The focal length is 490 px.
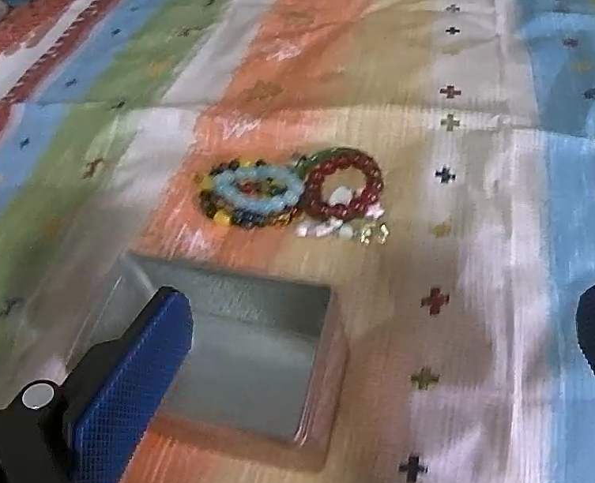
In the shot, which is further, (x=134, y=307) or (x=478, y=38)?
(x=478, y=38)

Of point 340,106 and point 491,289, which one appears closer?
point 491,289

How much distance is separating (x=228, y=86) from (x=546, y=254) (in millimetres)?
354

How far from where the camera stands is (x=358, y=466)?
253 mm

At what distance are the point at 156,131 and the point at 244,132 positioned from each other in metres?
0.093

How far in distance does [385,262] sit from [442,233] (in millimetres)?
46

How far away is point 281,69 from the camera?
0.500 m

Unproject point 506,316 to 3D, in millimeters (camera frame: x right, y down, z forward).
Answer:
(130, 51, 287)

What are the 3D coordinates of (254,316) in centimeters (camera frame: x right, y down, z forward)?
(-2.8, 4.8, 30.7)

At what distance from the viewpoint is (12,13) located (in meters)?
0.747

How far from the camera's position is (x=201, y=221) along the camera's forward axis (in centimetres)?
39.0

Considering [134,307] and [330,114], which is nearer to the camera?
[134,307]

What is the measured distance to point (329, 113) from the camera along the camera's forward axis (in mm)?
420

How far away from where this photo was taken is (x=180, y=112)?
45.2 centimetres

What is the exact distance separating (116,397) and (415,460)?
0.204 metres

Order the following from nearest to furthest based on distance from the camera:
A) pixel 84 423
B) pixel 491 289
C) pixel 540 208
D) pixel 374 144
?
1. pixel 84 423
2. pixel 491 289
3. pixel 540 208
4. pixel 374 144

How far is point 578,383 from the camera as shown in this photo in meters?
0.255

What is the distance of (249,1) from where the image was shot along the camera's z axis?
592 millimetres

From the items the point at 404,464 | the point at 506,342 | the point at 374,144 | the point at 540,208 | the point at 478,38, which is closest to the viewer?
the point at 404,464

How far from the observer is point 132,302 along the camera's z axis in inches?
12.08

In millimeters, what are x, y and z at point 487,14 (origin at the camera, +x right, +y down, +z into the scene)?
(222, -269, 500)

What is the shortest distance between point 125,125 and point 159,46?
15.6cm

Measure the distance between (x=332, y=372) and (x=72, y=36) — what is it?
648mm
